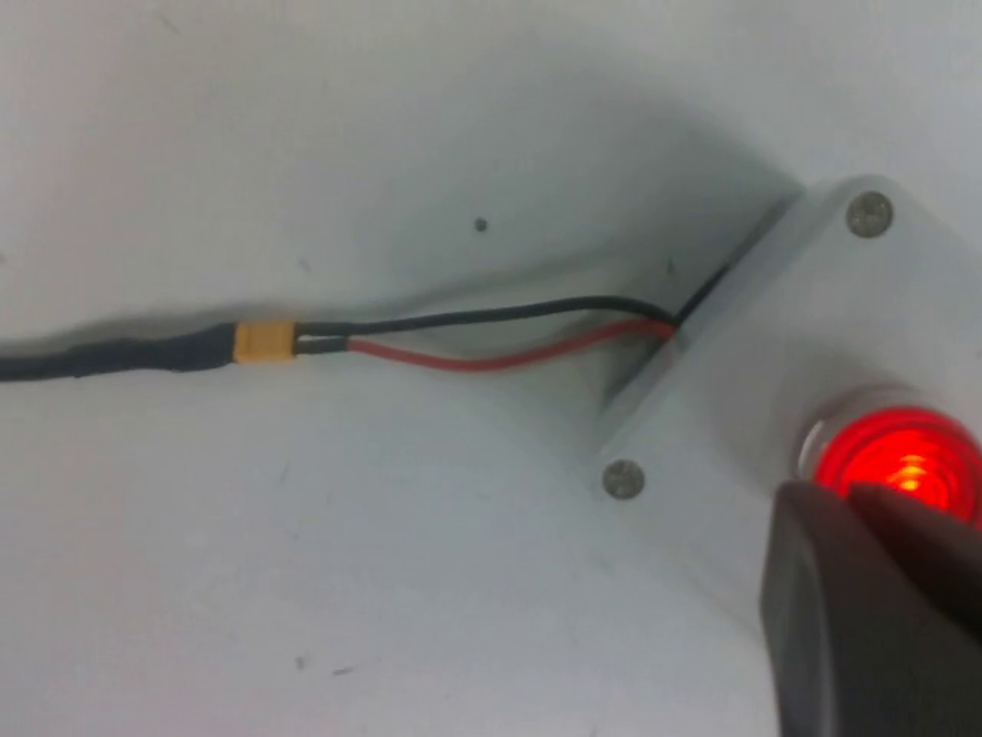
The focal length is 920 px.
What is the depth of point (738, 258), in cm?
22.8
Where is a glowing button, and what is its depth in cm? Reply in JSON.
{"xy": [906, 456], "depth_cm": 14.7}
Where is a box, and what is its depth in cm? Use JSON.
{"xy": [767, 386], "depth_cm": 16.1}
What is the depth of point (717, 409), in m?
0.164
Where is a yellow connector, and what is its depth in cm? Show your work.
Location: (266, 341)
Edges: (235, 341), (293, 341)
Size in pixels = 293 - 235 = 58 px
Real size: about 1.6 cm
Depth = focal length * real size / size in pixels = 920 * 1.6 / 58 = 25.4 cm
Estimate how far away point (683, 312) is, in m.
0.232
